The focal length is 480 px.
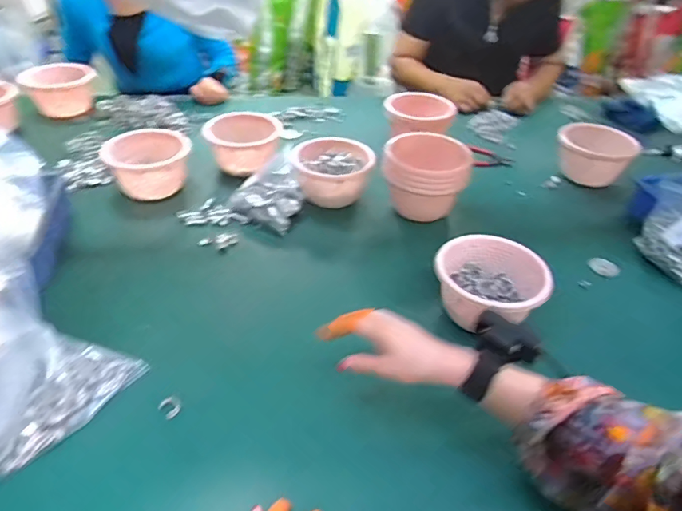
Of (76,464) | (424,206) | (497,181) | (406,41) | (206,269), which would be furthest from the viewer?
(406,41)

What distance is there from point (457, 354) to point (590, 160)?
0.71m

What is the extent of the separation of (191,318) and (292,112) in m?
0.75

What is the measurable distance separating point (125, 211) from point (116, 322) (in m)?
0.28

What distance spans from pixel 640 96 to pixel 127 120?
1.44m

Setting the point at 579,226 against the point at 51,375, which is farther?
the point at 579,226

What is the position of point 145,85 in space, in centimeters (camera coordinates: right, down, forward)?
(-56.1, -48.8, 137.9)

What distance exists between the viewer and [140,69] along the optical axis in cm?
135.0

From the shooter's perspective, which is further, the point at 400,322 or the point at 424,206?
the point at 424,206

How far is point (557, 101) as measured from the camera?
144.6cm

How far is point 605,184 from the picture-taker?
102.1cm

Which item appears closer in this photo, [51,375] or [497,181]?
[51,375]

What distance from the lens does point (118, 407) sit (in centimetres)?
58.2

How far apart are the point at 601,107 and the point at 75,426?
1.50 meters

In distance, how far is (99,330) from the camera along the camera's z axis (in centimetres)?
65.2

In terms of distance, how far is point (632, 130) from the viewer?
132.8 cm

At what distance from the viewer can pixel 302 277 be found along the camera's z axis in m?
0.78

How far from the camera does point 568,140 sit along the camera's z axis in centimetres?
102.5

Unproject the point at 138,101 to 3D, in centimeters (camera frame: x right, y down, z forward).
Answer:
(-49.8, -38.0, 118.1)

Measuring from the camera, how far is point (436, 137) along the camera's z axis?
0.89 meters

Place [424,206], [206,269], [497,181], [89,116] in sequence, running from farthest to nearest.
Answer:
[89,116] → [497,181] → [424,206] → [206,269]

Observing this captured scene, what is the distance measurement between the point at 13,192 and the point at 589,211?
1.06m

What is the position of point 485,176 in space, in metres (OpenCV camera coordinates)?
(0.309, -0.169, 1.021)
